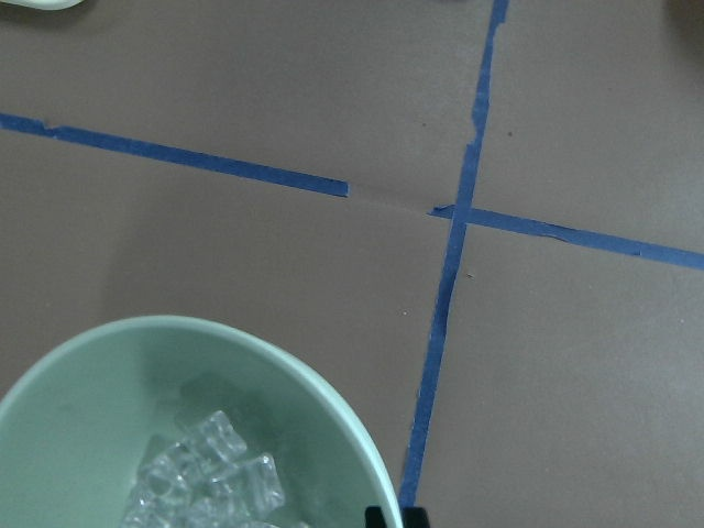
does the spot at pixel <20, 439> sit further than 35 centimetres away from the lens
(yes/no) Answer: no
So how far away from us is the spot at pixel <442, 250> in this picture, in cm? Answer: 31.5
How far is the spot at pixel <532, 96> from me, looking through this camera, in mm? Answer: 328
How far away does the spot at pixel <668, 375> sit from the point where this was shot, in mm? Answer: 306
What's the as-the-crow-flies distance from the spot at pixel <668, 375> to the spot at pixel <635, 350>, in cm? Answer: 2.4
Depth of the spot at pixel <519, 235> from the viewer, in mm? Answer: 316
